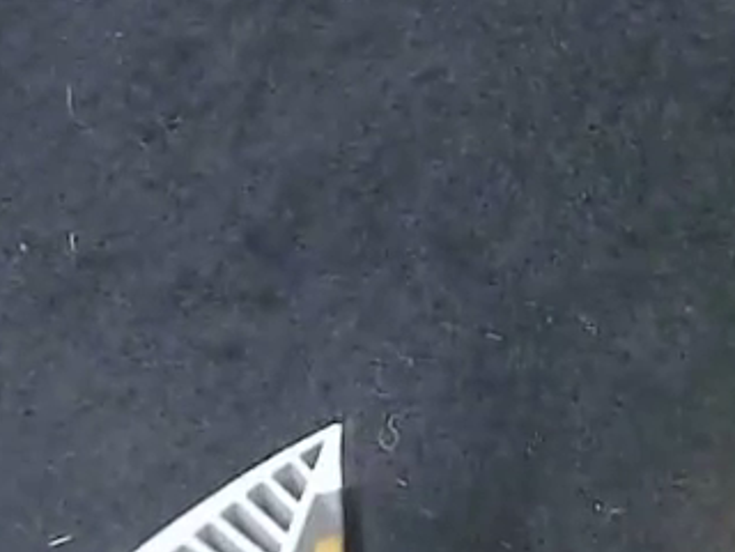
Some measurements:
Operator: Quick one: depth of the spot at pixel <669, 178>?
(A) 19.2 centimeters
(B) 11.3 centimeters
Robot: A
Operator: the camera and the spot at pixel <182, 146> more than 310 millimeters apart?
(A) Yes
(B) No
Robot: B
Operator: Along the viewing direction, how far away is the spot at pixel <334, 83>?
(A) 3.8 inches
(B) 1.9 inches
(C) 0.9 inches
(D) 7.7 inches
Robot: D
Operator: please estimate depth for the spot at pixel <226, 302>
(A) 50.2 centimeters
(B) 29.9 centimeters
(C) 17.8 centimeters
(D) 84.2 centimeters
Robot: C
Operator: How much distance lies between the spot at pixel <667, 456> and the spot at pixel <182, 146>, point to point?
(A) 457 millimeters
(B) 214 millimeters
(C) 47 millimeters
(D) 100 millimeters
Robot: D
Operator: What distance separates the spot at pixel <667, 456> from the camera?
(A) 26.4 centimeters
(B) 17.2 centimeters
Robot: B
